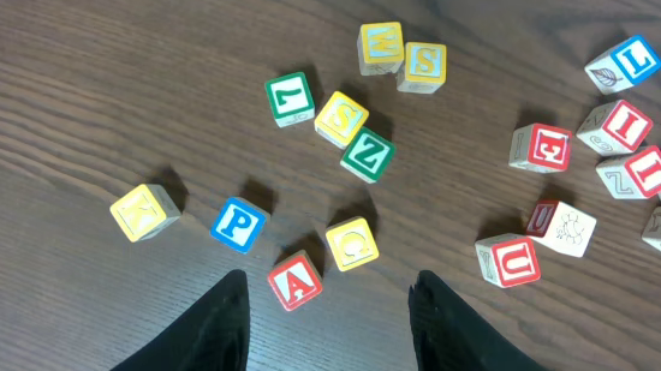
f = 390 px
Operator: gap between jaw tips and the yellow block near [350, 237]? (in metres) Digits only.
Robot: 0.180
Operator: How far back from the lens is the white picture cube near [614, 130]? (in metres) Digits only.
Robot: 0.285
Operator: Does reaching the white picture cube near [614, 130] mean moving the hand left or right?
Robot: right
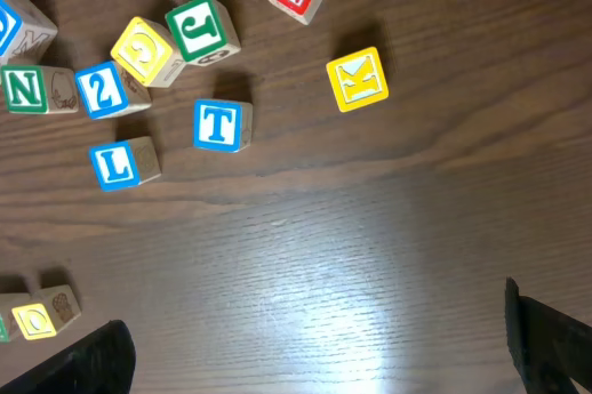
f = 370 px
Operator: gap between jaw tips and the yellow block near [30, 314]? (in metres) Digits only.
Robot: 0.298
